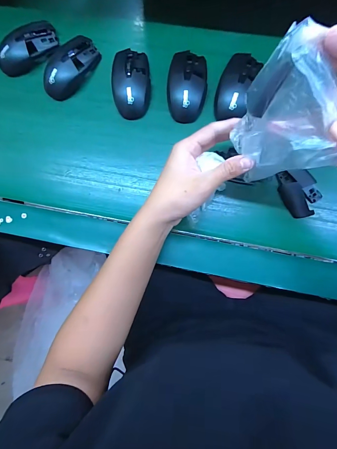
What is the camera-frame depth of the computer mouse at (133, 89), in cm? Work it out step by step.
Opposite edges: (129, 48), (129, 120)
True size across the line of sight ≈ 10.8 cm
Size in the image = 120 - 48 = 72 px
Focal length ≈ 260 px
Depth = focal length * true size / size in the image = 260 * 10.8 / 72 = 39.0 cm
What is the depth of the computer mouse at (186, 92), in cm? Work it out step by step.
Opposite edges: (186, 50), (186, 124)
True size across the line of sight ≈ 10.8 cm
Size in the image = 124 - 50 = 74 px
Depth = focal length * true size / size in the image = 260 * 10.8 / 74 = 37.9 cm
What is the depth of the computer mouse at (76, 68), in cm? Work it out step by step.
Opposite edges: (90, 39), (48, 95)
True size across the line of sight ≈ 11.0 cm
Size in the image = sqrt((90 - 48)^2 + (95 - 39)^2) = 70 px
Depth = focal length * true size / size in the image = 260 * 11.0 / 70 = 40.9 cm
